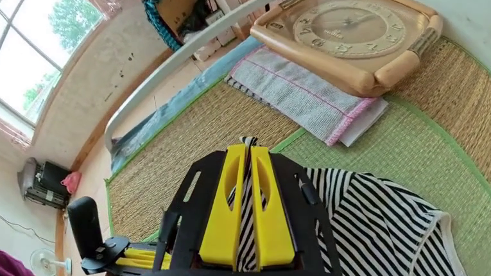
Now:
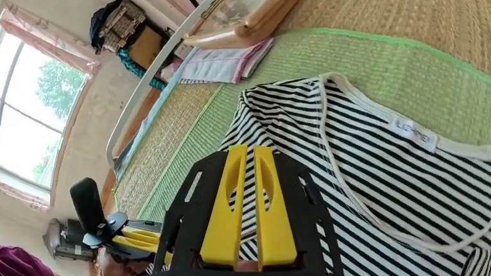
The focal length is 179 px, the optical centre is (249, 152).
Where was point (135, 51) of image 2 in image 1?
[164, 5]
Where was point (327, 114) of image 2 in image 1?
[422, 251]
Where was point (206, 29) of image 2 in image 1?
[285, 28]
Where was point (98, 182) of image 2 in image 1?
[85, 130]
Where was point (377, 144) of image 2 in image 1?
out of view
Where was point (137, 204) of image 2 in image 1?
[141, 222]
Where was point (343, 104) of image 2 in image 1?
[437, 246]
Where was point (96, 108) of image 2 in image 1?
[103, 53]
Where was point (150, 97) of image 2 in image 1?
[163, 56]
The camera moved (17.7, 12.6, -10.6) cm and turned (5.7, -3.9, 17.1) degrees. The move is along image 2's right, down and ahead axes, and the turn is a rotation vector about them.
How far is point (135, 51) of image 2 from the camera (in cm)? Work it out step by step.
Match in image 1: (164, 5)
Lens distortion: too large to triangulate
Depth ≈ 166.5 cm
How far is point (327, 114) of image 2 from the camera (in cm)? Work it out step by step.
Match in image 1: (422, 251)
Lens distortion: too large to triangulate
Depth ≈ 23.2 cm
